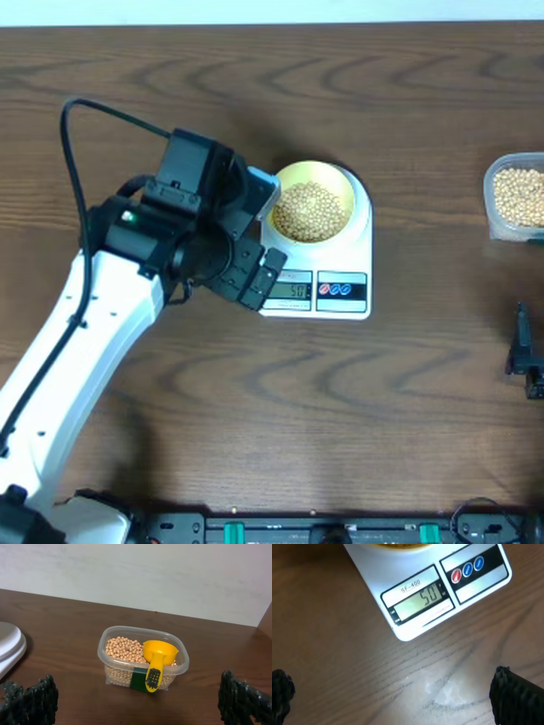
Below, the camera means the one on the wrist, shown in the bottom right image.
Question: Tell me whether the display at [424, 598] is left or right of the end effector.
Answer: Right.

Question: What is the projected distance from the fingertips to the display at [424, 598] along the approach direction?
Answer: Looks like 141 mm.

